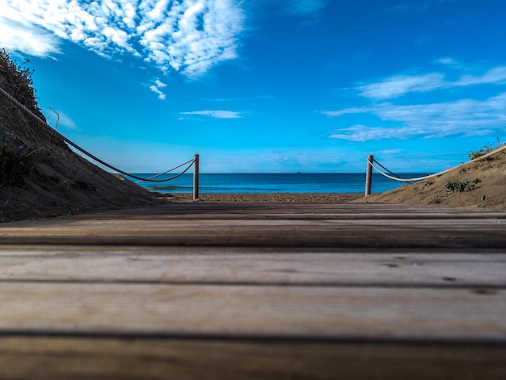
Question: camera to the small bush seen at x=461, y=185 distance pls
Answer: 4.800 metres.

